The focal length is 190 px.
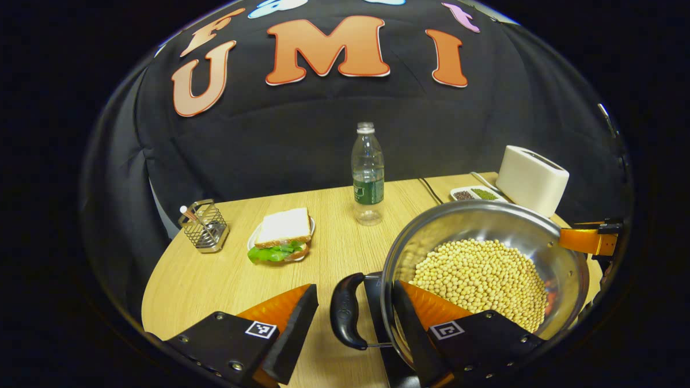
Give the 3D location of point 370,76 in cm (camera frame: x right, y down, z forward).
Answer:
(7.1, -40.8, 44.9)

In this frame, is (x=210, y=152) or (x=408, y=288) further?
(x=210, y=152)

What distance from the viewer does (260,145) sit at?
55.6 centimetres

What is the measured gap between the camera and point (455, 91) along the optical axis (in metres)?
0.480

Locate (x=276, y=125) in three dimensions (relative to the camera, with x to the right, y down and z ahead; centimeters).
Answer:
(-22.2, -24.9, 52.6)

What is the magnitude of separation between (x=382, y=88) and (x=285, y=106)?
0.303 meters

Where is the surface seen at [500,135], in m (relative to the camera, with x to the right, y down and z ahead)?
(0.647, -0.289, 0.531)

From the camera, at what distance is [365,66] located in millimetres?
423

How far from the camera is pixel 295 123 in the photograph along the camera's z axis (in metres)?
0.535

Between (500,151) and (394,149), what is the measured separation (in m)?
0.490

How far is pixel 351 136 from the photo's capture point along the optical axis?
1.919 feet

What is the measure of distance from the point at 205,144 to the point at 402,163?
731 mm

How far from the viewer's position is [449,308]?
0.079m

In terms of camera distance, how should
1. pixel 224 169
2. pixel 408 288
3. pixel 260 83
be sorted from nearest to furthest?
pixel 408 288 < pixel 260 83 < pixel 224 169

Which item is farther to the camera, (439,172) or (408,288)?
(439,172)

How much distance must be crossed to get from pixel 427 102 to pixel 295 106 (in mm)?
435

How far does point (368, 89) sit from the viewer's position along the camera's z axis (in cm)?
47.9

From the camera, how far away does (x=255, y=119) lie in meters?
0.493

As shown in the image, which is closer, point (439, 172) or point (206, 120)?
point (206, 120)

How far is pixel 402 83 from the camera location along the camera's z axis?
0.462 metres

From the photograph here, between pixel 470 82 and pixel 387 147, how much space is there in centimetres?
47.5

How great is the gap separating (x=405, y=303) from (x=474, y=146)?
78.8 centimetres

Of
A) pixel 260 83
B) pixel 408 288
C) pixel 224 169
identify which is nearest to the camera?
pixel 408 288
